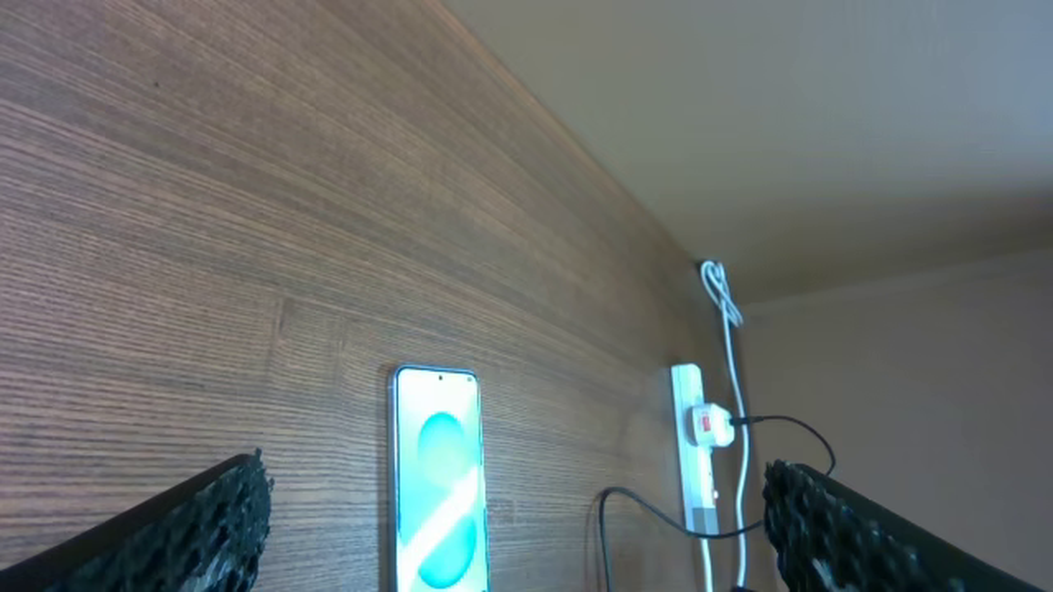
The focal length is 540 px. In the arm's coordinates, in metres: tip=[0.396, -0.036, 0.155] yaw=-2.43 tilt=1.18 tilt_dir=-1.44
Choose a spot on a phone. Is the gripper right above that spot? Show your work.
Phone: at (440, 553)
Where the gripper would land: (136, 507)
Error right in the picture: about 0.150 m
Error up in the picture: about -0.016 m
Picture right, in the arm's axes = (cos(yaw), sin(yaw)) = (cos(-2.43), sin(-2.43)) = (-0.757, -0.653)
Picture up, in the arm's axes = (-sin(yaw), cos(yaw)) = (0.653, -0.757)
Move = error right * picture right + error up * picture up = 0.150 * (-0.757, -0.653) + (-0.016) * (0.653, -0.757) = (-0.124, -0.086) m
Goal = tip + move = (0.396, -0.036) + (-0.124, -0.086) = (0.272, -0.122) m
Distance to move = sqrt((-0.124)^2 + (-0.086)^2) = 0.151 m
Lined up (within 0.02 m)? 0.151 >= 0.02, so no
